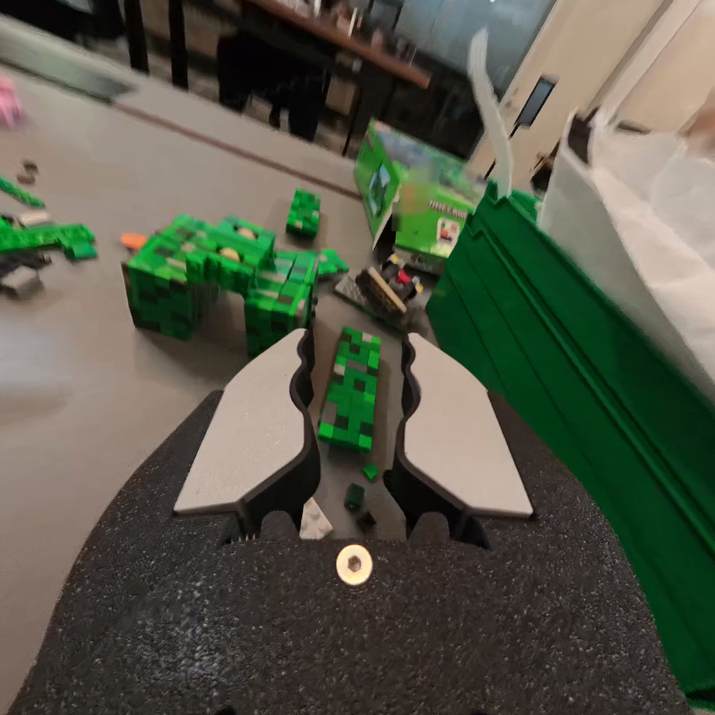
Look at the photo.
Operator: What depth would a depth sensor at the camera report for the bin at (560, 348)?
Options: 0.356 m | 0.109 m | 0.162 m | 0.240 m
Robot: 0.162 m
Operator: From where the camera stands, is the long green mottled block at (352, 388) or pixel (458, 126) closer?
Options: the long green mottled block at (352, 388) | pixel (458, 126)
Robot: the long green mottled block at (352, 388)
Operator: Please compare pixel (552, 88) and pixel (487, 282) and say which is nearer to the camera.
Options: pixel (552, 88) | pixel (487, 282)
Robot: pixel (487, 282)
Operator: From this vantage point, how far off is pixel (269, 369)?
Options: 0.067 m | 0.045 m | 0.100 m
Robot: 0.100 m
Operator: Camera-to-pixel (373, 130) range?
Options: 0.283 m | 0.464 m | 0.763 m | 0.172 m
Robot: 0.464 m
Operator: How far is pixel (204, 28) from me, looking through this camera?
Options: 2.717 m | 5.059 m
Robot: 2.717 m
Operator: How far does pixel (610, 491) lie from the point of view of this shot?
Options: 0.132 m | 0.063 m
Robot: 0.132 m
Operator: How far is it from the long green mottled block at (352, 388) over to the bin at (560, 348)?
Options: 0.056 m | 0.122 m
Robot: 0.122 m
